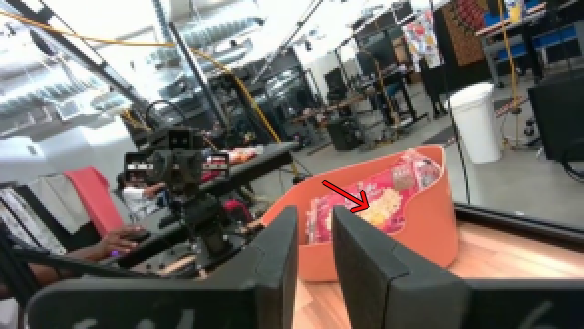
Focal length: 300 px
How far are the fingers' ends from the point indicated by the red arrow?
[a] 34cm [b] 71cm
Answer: a
